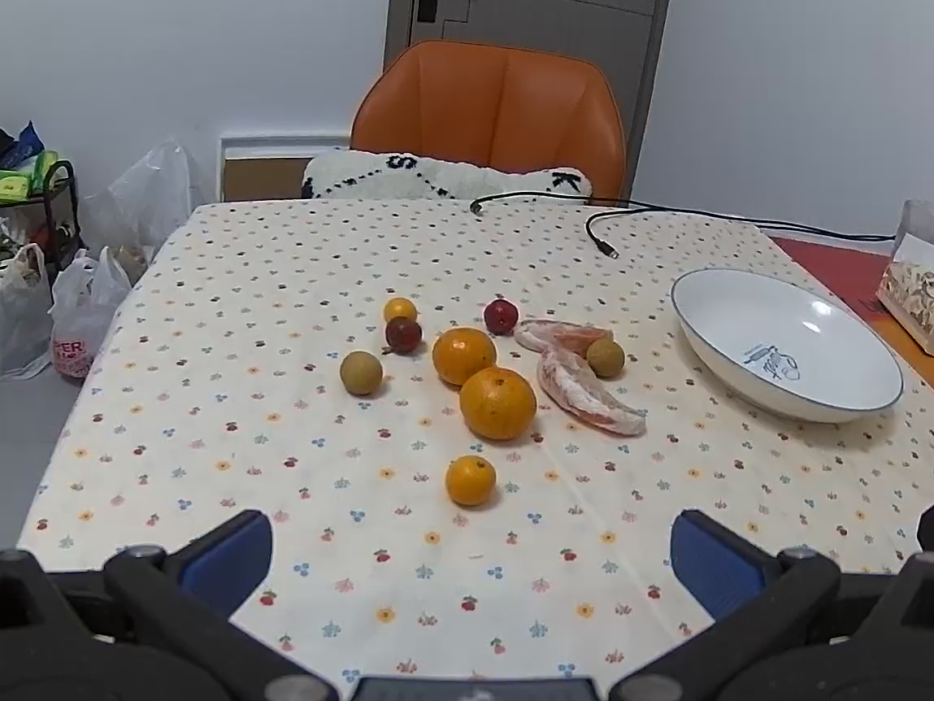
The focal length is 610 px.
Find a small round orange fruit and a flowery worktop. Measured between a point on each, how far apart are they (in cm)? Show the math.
Small round orange fruit: at (470, 479), depth ≈ 29.6 cm
Flowery worktop: at (236, 349), depth ≈ 39.2 cm
Offset across the image ≈ 17.5 cm
Depth offset = 39.2 - 29.6 = 9.6 cm
Distance = √(offset across the image² + depth offset²) = √(17.5² + 9.6²) = 20.0 cm
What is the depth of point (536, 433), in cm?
35.9
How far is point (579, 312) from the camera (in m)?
0.489
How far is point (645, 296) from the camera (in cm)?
53.3
